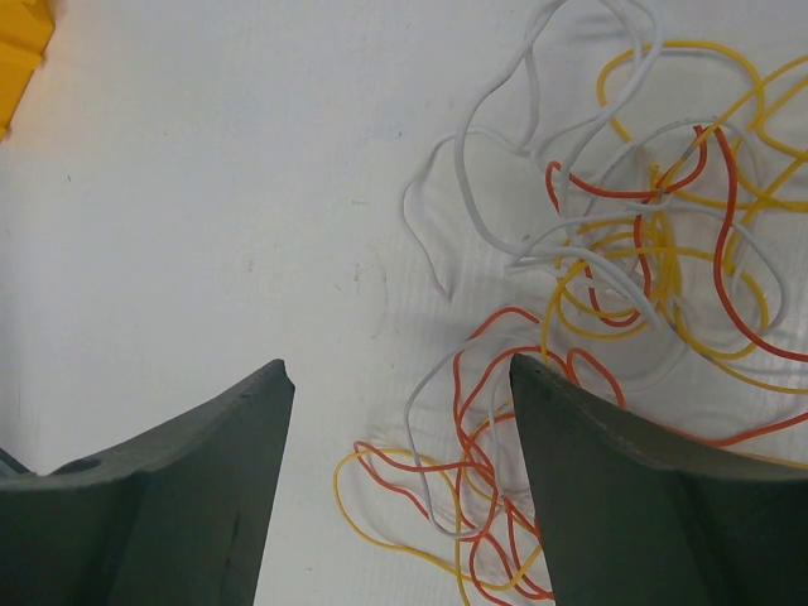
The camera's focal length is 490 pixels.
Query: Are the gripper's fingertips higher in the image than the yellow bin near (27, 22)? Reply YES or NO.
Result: NO.
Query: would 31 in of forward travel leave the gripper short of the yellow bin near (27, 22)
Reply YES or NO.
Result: NO
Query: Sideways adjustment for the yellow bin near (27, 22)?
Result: My estimate is 28.9 cm to the left.
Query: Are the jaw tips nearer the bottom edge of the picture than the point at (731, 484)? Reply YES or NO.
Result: NO.
